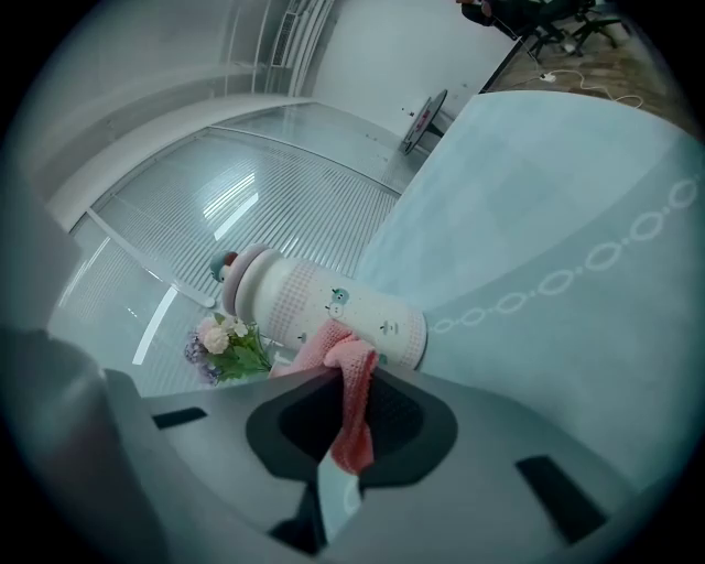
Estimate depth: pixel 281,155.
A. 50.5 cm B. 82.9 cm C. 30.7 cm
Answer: B.
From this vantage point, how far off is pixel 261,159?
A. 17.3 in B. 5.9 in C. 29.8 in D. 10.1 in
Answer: C.
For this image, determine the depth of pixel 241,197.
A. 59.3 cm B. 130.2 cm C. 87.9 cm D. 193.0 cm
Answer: A.
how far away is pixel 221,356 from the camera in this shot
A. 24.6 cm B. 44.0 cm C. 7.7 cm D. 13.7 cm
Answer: A.
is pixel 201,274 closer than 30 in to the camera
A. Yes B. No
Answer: A.
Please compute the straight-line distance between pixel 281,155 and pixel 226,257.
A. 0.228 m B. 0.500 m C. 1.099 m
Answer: C.
